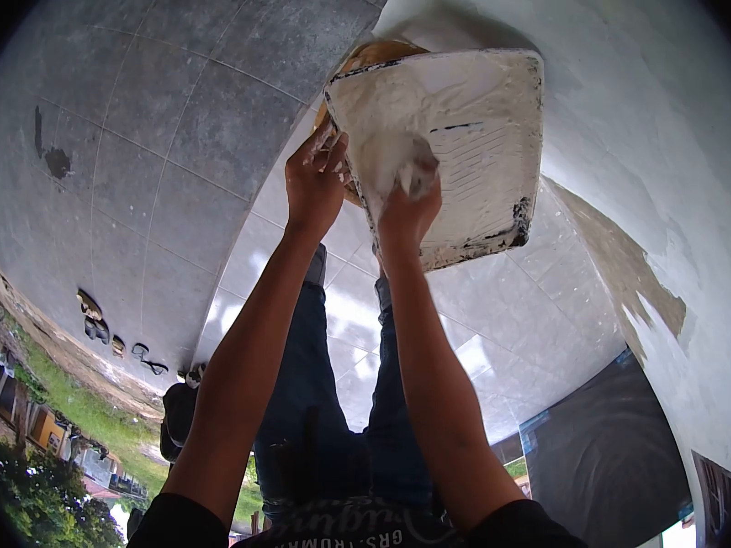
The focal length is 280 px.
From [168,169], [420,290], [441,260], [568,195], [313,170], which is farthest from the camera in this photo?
[168,169]

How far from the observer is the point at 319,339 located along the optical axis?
55.4 centimetres

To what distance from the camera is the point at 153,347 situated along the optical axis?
1385 millimetres

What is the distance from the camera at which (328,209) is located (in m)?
0.29

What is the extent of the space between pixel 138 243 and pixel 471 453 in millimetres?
1404

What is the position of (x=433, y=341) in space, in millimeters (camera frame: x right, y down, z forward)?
(80, 78, 314)

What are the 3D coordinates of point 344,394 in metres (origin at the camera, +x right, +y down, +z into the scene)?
(-0.134, 0.753, 1.633)

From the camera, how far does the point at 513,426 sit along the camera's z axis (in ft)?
7.79

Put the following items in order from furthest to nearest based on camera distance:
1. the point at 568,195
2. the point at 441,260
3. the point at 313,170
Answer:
1. the point at 568,195
2. the point at 441,260
3. the point at 313,170

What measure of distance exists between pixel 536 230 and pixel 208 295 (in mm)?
1464

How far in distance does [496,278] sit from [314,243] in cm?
103.4

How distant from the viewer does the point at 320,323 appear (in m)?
0.58

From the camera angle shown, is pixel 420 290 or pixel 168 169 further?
pixel 168 169

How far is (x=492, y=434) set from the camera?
2.30m

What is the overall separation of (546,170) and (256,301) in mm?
864

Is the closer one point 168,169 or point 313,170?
point 313,170

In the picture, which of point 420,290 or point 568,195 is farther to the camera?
point 568,195

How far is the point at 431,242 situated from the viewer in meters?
0.47

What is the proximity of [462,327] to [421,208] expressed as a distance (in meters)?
1.13

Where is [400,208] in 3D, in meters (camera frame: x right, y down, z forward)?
(0.039, -0.074, 0.307)

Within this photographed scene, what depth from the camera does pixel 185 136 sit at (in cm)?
73.8

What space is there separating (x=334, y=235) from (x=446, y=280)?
0.49m

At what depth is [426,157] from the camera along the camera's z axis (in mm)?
321
